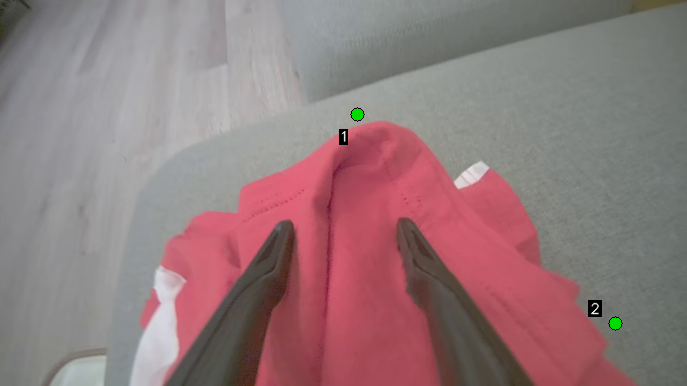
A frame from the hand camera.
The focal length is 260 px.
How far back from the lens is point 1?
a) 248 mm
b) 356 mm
a) 248 mm
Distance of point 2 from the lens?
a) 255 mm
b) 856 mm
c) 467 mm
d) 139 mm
d) 139 mm
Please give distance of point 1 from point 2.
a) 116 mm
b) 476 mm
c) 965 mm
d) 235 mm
d) 235 mm
